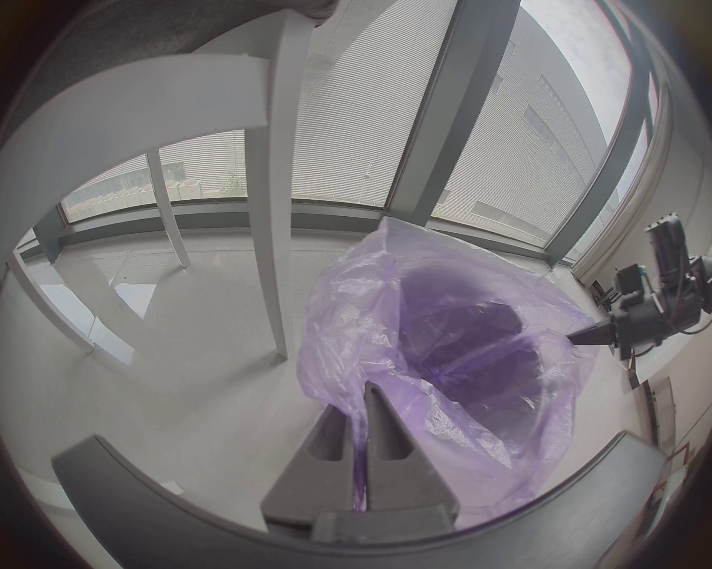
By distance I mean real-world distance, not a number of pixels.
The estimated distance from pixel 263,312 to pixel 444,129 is 608 mm.
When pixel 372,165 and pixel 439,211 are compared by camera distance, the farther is pixel 439,211.
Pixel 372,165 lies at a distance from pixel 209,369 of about 682 mm.
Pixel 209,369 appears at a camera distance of 280 mm.
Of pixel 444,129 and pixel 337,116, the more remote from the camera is pixel 337,116.
